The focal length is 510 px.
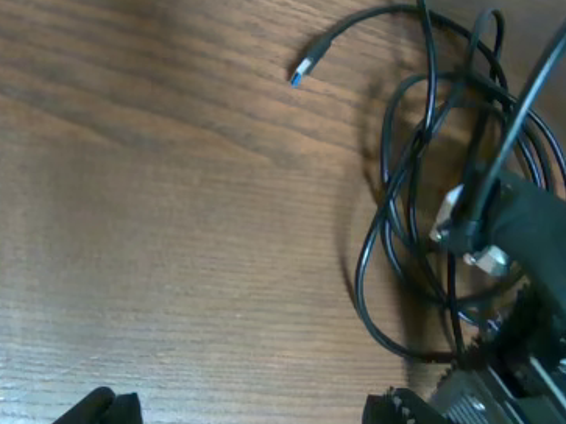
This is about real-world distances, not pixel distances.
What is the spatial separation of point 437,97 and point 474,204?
123mm

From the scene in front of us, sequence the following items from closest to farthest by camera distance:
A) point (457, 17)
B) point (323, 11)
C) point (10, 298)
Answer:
point (10, 298)
point (323, 11)
point (457, 17)

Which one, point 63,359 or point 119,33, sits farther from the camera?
point 119,33

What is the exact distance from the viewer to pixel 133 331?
247 mm

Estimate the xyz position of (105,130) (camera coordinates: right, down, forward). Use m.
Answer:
(-0.090, -0.041, 0.253)

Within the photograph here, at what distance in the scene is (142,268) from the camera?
252mm

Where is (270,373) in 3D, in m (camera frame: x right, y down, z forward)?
(-0.007, 0.088, 0.273)

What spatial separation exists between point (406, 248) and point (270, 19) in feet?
0.515

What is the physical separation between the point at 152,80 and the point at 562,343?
0.227m

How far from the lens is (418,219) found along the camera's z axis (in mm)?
320

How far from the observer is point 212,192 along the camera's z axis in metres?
0.271

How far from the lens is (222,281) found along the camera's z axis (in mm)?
267

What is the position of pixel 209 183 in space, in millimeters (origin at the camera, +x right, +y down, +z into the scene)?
(-39, -15, 271)

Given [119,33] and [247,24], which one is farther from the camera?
[247,24]

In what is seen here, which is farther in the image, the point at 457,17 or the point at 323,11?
the point at 457,17

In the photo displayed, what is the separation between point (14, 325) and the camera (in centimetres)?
22.7

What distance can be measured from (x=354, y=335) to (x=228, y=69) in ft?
0.549

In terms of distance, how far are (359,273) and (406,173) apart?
0.068 metres

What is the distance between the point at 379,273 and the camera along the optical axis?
12.01 inches

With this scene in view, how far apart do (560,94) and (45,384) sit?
1.256 feet

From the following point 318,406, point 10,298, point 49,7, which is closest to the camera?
point 10,298

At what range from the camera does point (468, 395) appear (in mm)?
232

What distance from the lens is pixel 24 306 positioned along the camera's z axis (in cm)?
22.9
